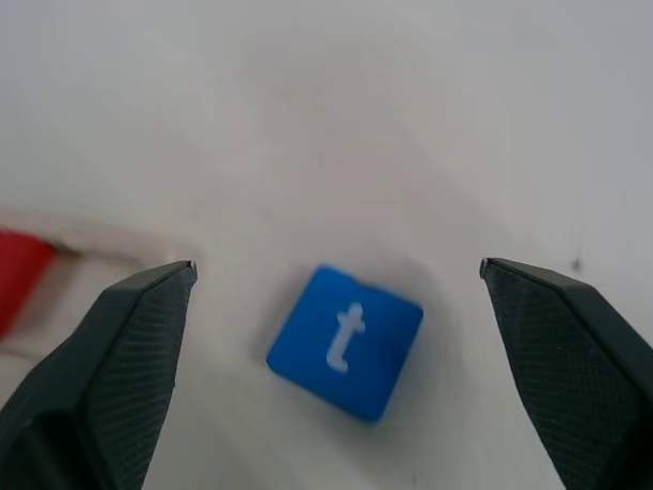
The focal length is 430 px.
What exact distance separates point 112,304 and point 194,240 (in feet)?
0.24

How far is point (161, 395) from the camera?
0.08m

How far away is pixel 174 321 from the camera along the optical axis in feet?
0.29

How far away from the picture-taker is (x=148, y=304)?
0.08 m

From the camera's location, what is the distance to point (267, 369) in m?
0.12

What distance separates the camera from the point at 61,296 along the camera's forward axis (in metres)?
0.13

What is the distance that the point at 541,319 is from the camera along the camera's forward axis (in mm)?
78

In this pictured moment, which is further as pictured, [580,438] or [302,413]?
[302,413]

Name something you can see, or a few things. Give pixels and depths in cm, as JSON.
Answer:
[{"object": "blue block", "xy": [345, 340], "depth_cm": 11.5}]

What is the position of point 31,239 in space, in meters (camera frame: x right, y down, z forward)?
(-0.095, -0.002, 0.134)

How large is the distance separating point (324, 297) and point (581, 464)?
0.232ft

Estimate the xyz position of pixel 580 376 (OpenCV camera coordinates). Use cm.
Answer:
(4.0, 2.1, 6.7)

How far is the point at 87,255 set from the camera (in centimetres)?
14.0

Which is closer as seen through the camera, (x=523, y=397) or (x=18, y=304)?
(x=523, y=397)

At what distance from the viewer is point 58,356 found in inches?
2.43

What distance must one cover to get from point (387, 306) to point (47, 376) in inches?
3.25

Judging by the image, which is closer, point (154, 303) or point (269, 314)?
point (154, 303)
